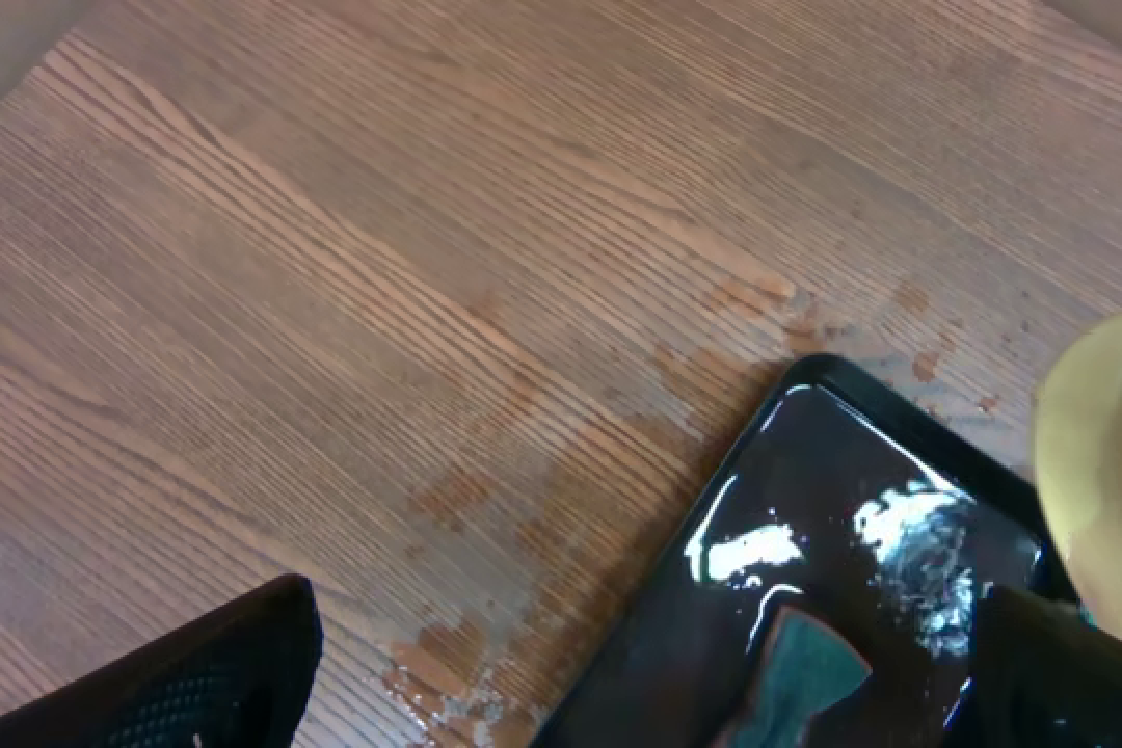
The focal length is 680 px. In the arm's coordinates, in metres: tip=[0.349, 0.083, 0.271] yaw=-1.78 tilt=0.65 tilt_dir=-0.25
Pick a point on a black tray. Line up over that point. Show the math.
Black tray: pixel (832, 518)
Spot straight below the gripper: (628, 538)
Error right in the picture ~ 0.111 m
Error up in the picture ~ 0.011 m
Picture right, in the arm's axes = (cos(yaw), sin(yaw)) = (cos(-1.78), sin(-1.78)) = (-0.208, -0.978)
Picture up, in the arm's axes = (-sin(yaw), cos(yaw)) = (0.978, -0.208)
Move = error right * picture right + error up * picture up = 0.111 * (-0.208, -0.978) + 0.011 * (0.978, -0.208) = (-0.012, -0.111) m
New position = tip + move = (0.349, 0.083) + (-0.012, -0.111) = (0.337, -0.028) m
Distance to move = sqrt((-0.012)**2 + (-0.111)**2) = 0.112 m
Lined up before the move (within 0.02 m)? 0.112 >= 0.02, so no
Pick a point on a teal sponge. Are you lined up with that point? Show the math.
Teal sponge: pixel (805, 670)
Spot straight below the gripper: (628, 538)
Error right in the picture ~ 0.094 m
Error up in the picture ~ -0.067 m
Picture right, in the arm's axes = (cos(yaw), sin(yaw)) = (cos(-1.78), sin(-1.78)) = (-0.208, -0.978)
Picture up, in the arm's axes = (-sin(yaw), cos(yaw)) = (0.978, -0.208)
Move = error right * picture right + error up * picture up = 0.094 * (-0.208, -0.978) + (-0.067) * (0.978, -0.208) = (-0.085, -0.078) m
New position = tip + move = (0.349, 0.083) + (-0.085, -0.078) = (0.264, 0.005) m
Distance to move = sqrt((-0.085)**2 + (-0.078)**2) = 0.115 m
Lined up (within 0.02 m)? 0.115 >= 0.02, so no
